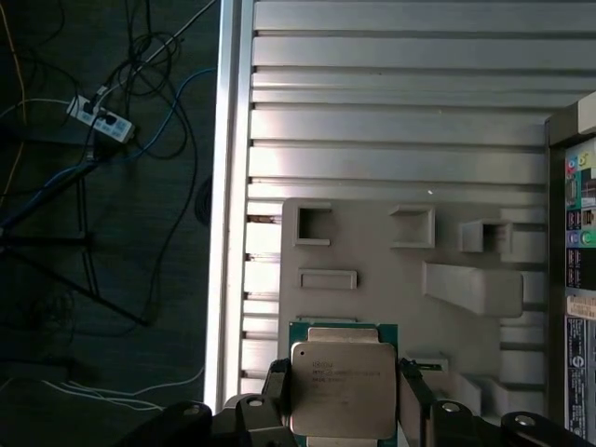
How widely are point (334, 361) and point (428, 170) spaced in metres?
0.283

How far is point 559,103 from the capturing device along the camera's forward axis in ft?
1.218

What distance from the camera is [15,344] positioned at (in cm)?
128.0

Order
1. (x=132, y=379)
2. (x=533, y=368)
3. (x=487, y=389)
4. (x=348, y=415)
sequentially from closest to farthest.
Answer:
(x=348, y=415), (x=487, y=389), (x=533, y=368), (x=132, y=379)

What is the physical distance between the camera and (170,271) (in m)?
1.248

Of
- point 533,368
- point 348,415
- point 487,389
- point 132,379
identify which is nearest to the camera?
point 348,415

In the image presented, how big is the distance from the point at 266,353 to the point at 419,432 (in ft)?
0.926

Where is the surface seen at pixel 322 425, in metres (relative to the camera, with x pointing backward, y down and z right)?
(-0.144, 0.077, 0.010)

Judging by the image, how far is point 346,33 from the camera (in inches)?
15.32

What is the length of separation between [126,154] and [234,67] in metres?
1.026

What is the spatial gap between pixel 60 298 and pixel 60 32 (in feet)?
3.103

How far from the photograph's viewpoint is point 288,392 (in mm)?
141

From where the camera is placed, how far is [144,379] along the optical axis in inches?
48.73

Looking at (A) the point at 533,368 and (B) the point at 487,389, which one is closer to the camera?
(B) the point at 487,389

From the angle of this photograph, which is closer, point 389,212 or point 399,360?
point 399,360

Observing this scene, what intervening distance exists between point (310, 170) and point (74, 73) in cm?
130.7

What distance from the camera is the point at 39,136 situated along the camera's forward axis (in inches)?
48.84

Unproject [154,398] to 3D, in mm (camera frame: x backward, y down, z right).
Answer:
(-1233, 565, -479)

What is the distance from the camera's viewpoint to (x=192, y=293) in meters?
1.239

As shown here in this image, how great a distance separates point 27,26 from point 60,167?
53.9 centimetres

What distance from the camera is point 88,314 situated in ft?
4.133

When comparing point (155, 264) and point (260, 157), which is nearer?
point (260, 157)

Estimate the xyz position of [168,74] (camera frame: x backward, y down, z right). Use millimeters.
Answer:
(-1276, -542, -446)
